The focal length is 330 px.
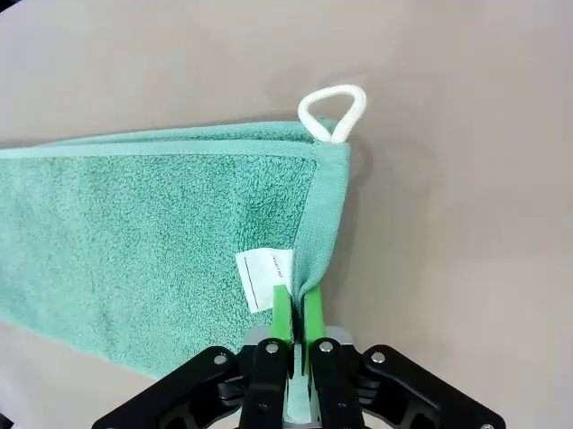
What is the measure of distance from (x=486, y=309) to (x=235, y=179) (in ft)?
0.572

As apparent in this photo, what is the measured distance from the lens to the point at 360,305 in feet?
0.623

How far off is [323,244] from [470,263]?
0.337ft

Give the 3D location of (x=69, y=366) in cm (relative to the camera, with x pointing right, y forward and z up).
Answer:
(-21.7, 25.2, -15.1)

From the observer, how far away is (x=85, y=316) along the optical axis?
0.203 m

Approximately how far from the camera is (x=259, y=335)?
113 mm

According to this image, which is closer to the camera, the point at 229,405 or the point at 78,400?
the point at 229,405

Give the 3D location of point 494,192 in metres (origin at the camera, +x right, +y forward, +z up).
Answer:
(0.120, 0.163, 0.013)

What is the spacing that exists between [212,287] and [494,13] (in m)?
0.231

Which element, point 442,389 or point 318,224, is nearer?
point 442,389

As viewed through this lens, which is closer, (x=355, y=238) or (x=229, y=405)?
(x=229, y=405)

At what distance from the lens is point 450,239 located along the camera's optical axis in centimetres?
17.3

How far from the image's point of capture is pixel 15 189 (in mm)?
191

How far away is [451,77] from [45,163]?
10.36 inches

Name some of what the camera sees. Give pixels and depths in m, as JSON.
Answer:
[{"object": "white label", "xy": [263, 279], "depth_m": 0.144}]

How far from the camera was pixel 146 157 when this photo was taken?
0.168 m

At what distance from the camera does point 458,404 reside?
0.072 meters

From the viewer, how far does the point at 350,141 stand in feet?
0.557
